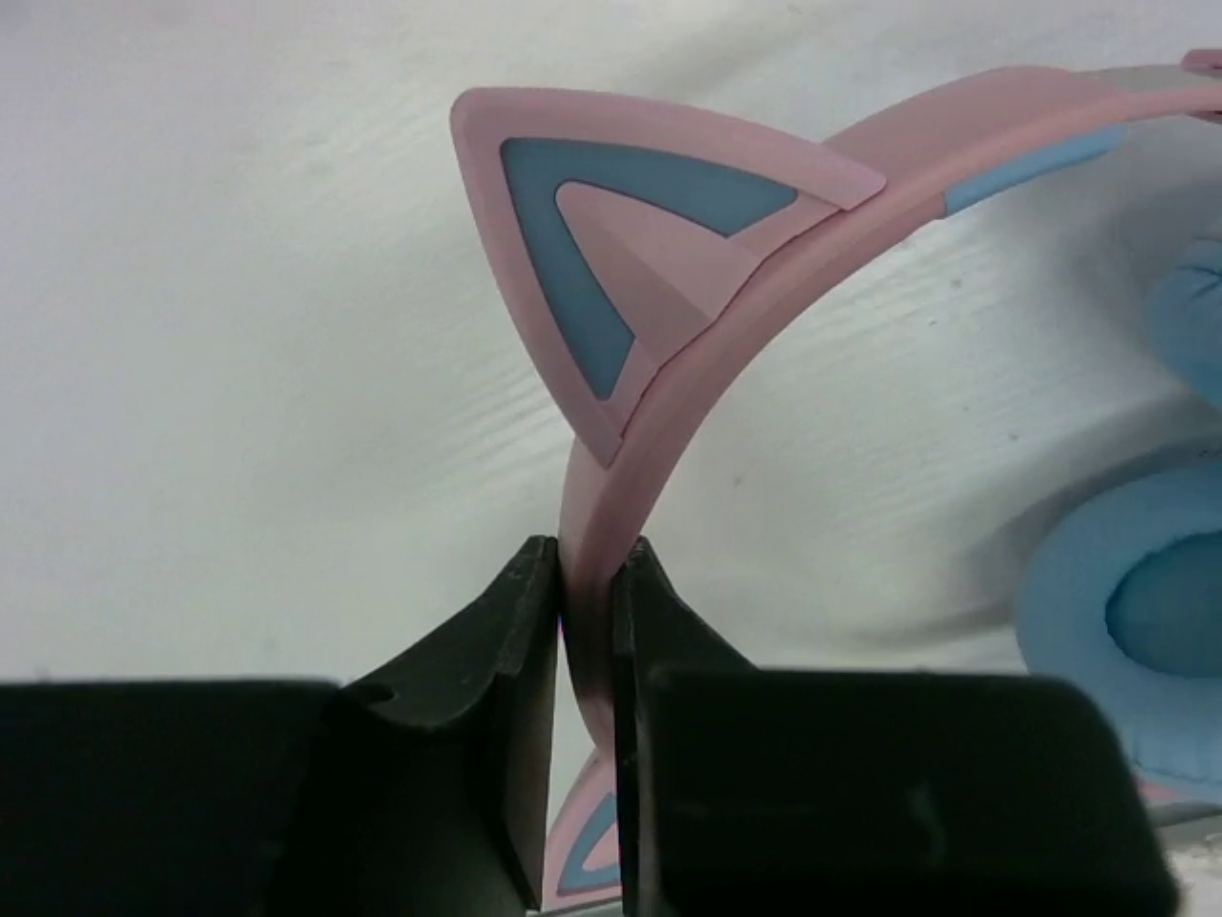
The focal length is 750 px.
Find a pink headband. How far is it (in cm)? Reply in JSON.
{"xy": [694, 228], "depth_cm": 10.2}
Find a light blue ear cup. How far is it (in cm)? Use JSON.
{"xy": [1117, 616], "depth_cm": 19.0}
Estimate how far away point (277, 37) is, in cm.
18.3
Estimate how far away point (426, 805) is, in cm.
5.4
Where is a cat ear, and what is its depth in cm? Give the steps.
Location: (625, 211)
Endpoints: (511, 91), (726, 305)
Span in pixels = √((726 − 511)² + (305 − 91)²) = 303 px
Actual span ≈ 4.2 cm
Distance = focal length × actual span / span in pixels = 750 × 4.2 / 303 = 10.4 cm
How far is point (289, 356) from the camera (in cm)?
22.2
